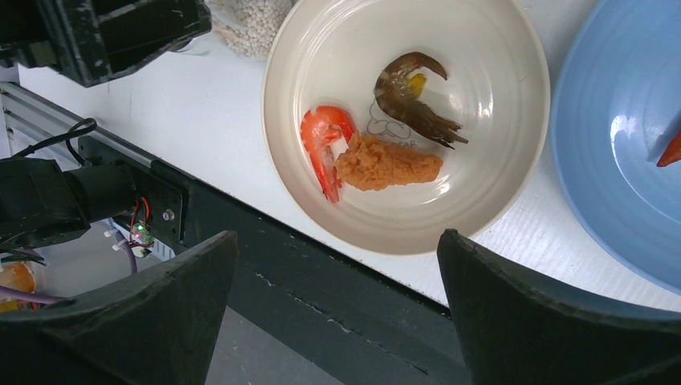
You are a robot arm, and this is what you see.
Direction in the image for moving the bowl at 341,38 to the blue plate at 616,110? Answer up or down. down
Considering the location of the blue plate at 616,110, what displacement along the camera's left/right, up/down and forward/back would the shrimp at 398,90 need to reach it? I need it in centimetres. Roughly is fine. right 11, down 3, back 5
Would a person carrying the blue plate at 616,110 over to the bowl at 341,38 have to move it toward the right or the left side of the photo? left
